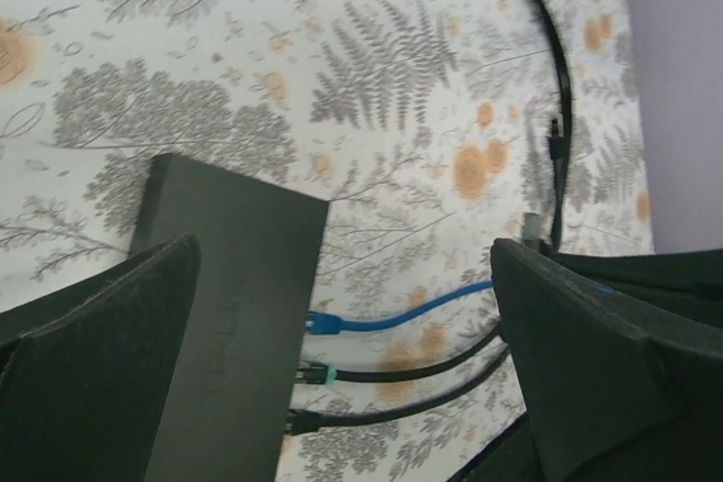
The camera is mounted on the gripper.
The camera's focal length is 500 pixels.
1. Checking: how far is the floral cloth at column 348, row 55 from my camera right now, in cm? Leave out the unit.
34.0
